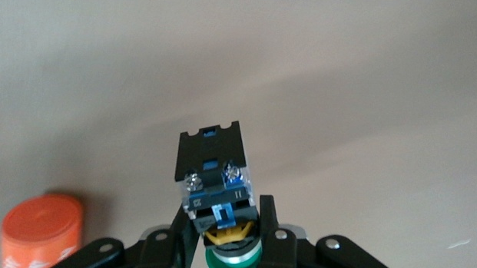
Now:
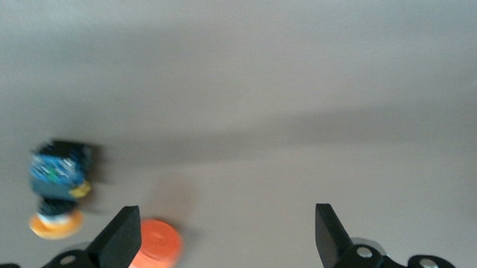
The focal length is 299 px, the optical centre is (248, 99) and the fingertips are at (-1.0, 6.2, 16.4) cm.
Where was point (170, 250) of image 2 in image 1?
[64, 225]
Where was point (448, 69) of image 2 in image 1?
out of view
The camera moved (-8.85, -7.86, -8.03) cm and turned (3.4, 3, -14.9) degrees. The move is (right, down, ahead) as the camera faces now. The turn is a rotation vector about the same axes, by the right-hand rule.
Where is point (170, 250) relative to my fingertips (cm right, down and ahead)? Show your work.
Match in image 1: (64, 225)
Lens distortion: small
Without the rotation = (64, 225) rotated by (-3.4, -3, 14.9) degrees = (7, 194)
Parallax in x = 7 − 170 = -163 px
Pixels from centre = 7 − 248 = -241 px
Depth = (focal length × move right − pixels from centre × move ahead) / parallax = (299 × (-8.85) − (-241) × (-8.03)) / (-163) = (-2646.15 − 1935.23) / (-163) = -4581.38 / (-163) = 28.1 cm
Right of the camera ≈ -7.4 cm
Down from the camera ≈ 14.3 cm
From the fingertips = (right, down, depth) − fingertips = (-7.4, 14.3, 28.1) − (-1.0, 6.2, 16.4) = (-6.4, 8.1, 11.7) cm
If I closed now, would that point be between the fingertips? no
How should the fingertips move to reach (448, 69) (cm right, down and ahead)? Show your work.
Match in image 1: out of view, so can't triangulate
Depth by eye ≈ 25.1 cm
Right of the camera ≈ 17.0 cm
Down from the camera ≈ -2.5 cm
From the fingertips = (right, down, depth) − fingertips = (17.0, -2.5, 25.1) − (-1.0, 6.2, 16.4) = (18.0, -8.7, 8.7) cm
If I closed now, would that point be between the fingertips? no
